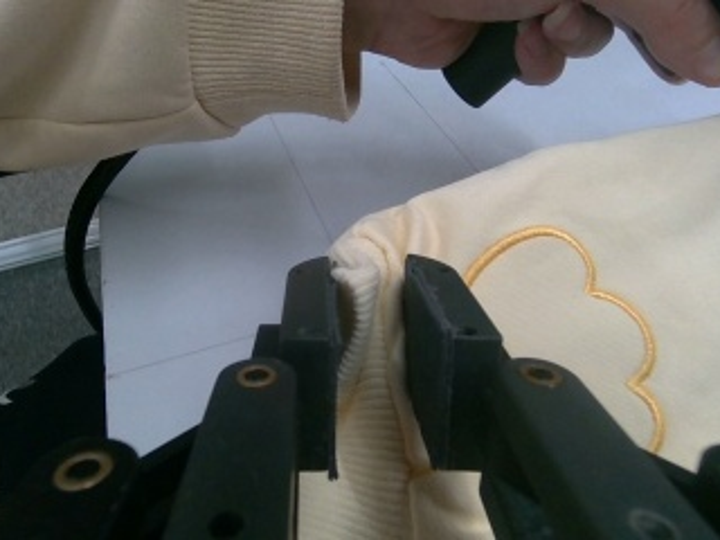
(1) what depth is the ribbed cuff at [358, 304] at
[A] 21 cm
[B] 10 cm
Solution: [B]
(2) Need to know the nearer one: point [246, 43] or point [554, 502].
[A] point [246, 43]
[B] point [554, 502]
Solution: [B]
(3) Looking at this photo, what's the depth of point [102, 210]?
[A] 25 cm
[B] 12 cm
[C] 6 cm
[D] 49 cm
Solution: [A]
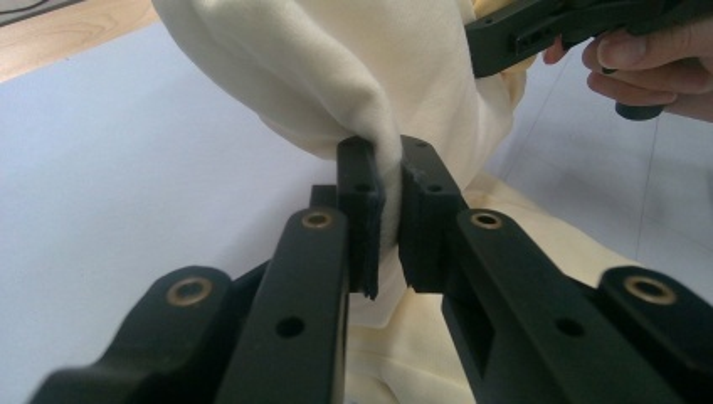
(4) what depth is point [365, 377] at
[A] 25 cm
[B] 15 cm
[C] 9 cm
Solution: [B]
(5) Need to know the nearer one: point [133, 81] or point [298, 246].
[A] point [133, 81]
[B] point [298, 246]
Solution: [B]
(6) Looking at this photo, what's the depth of point [678, 78]?
[A] 18 cm
[B] 6 cm
[C] 11 cm
Solution: [A]
